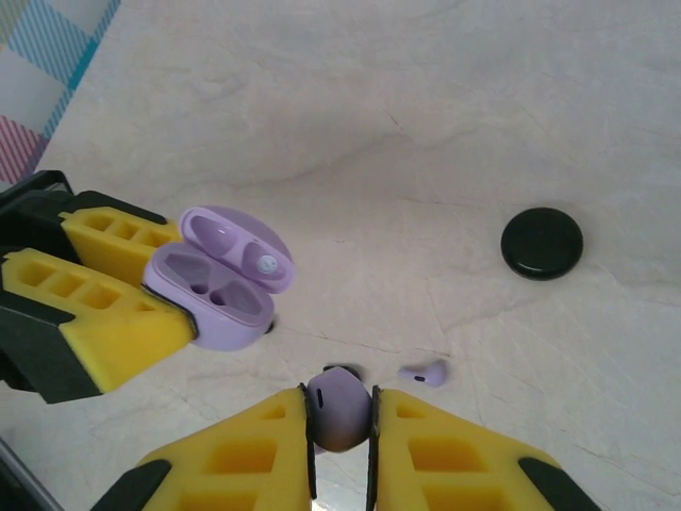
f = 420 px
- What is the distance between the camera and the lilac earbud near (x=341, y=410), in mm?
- The camera is separated from the lilac earbud near (x=341, y=410) by 82 mm.
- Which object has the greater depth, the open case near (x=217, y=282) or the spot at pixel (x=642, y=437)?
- Out of the open case near (x=217, y=282) and the spot at pixel (x=642, y=437), the one further from the camera is the spot at pixel (x=642, y=437).
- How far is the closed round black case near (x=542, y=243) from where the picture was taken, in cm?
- Measured from the camera, the closed round black case near (x=542, y=243) is 26.9 cm away.
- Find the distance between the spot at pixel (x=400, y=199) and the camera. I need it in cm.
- The spot at pixel (x=400, y=199) appears at a camera distance of 33.9 cm.
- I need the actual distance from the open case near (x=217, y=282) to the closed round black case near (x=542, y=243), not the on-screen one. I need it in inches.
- The 3D distance between the open case near (x=217, y=282) and the closed round black case near (x=542, y=243) comes to 8.4 in.
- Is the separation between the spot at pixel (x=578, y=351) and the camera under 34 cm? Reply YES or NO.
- YES
